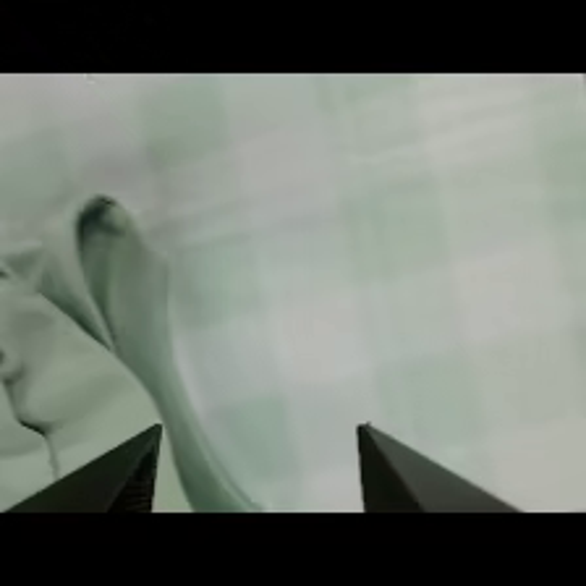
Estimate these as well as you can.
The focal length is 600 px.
Prompt: What distance is the point at (461, 139) from the camera at? A rough figure will do. Write numbers in words.
Response: two hundred sixty-one millimetres

Prompt: I'd like to know the distance between the point at (249, 466) and the point at (461, 406). A rough figure will do. Write numbers in words.
Response: one hundred one millimetres

Prompt: What's the depth to the point at (461, 406)? A rough figure will do. Write numbers in words.
Response: two hundred sixty-five millimetres

Prompt: So how far away from us is the point at (561, 440) in this picture? A rough figure will do. Write numbers in words.
Response: two hundred fifty-nine millimetres

Prompt: How far does the point at (249, 466) lie from the point of view of this shot? A rough figure will do. Write numbers in words.
Response: two hundred eighty-six millimetres

Prompt: Find the distance between the point at (333, 320) and the camera. A rough figure will do. Write numbers in words.
Response: two hundred seventy-four millimetres

Prompt: What's the as-the-crow-flies distance from the point at (561, 440) to the point at (351, 95)? A rough figure will do. Write numbers in words.
Response: one hundred seventy-seven millimetres

